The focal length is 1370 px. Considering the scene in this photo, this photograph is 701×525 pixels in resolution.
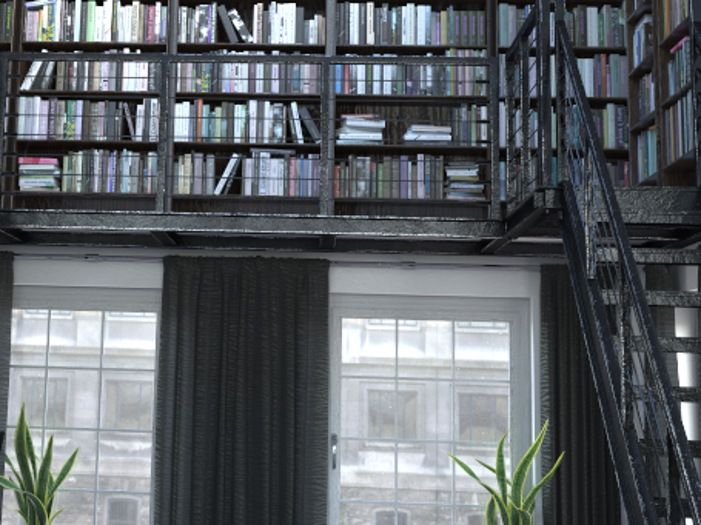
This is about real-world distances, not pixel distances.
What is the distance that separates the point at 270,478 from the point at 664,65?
3037 mm

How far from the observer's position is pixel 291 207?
7834 millimetres

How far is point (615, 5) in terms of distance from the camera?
7.84 meters

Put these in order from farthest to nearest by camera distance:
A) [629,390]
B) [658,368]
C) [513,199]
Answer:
[513,199] > [629,390] > [658,368]

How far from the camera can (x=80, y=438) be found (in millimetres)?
7833

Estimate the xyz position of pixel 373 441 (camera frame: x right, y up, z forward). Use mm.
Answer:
(119, -997, 7881)

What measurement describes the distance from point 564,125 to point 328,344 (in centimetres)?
243

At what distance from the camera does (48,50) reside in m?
7.76

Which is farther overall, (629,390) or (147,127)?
(147,127)

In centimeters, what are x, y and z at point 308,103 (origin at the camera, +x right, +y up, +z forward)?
(-24, 91, 785)

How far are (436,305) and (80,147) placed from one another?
7.32ft

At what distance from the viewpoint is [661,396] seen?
163 inches

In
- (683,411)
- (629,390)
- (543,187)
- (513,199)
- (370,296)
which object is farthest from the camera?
(370,296)

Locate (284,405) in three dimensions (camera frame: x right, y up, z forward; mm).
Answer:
(-370, -782, 7615)

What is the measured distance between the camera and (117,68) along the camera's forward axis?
7629mm

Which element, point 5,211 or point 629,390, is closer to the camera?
point 629,390

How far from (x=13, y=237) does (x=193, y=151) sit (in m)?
1.12

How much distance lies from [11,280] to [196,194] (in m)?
1.19

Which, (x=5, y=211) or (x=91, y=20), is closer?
(x=5, y=211)

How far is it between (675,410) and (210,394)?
3973mm

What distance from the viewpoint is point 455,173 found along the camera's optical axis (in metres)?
7.64

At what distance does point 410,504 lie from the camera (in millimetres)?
7838

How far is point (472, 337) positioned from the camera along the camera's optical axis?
7.95 meters
